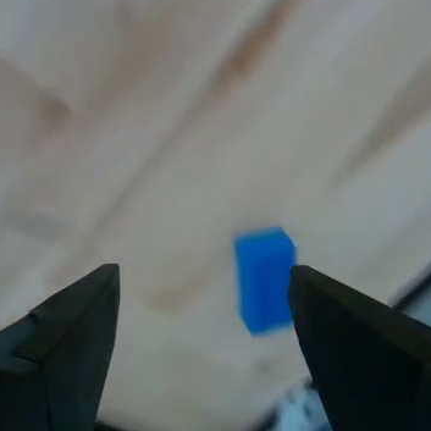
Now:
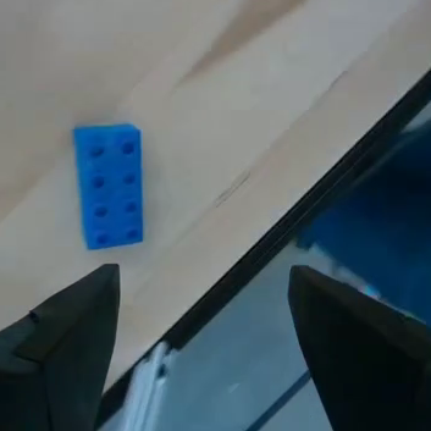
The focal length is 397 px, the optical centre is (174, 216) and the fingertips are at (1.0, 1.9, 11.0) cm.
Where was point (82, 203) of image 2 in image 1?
[241, 298]
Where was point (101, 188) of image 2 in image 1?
[256, 287]
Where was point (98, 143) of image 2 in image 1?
[256, 252]
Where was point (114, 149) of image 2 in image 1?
[269, 257]
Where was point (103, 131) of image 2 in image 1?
[260, 242]
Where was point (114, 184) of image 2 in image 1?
[267, 285]
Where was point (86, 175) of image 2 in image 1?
[244, 276]
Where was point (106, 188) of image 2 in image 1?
[260, 287]
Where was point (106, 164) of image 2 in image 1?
[262, 269]
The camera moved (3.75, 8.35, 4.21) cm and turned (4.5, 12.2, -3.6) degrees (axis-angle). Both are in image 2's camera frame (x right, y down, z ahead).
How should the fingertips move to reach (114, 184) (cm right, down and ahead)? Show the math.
Match in image 1: (267, 285)
Lens distortion: small
Corrected for the turn = (267, 285) rotated by (-4.5, -12.2, 3.6) degrees = (176, 319)
Disparity in y = 319 - 184 = 135 px
Pixels from centre = 319 - 216 = 103 px
Depth = (focal length · move down - pixels from centre · move ahead) / disparity = (397 · 8.35 - 103 · 4.21) / 135 = (3314.95 - 433.63) / 135 = 2881.32 / 135 = 21.3 cm
Right of the camera = (x - centre x) · depth / focal length = (114 - 174) · 21.3 / 397 = -3.2 cm
Down from the camera = (y - centre y) · depth / focal length = (184 - 216) · 21.3 / 397 = -1.7 cm
From the fingertips = (right, down, depth) - fingertips = (-3.2, -1.7, 21.3) - (1.0, 1.9, 11.0) = (-4.2, -3.6, 10.3) cm
Between the fingers? no
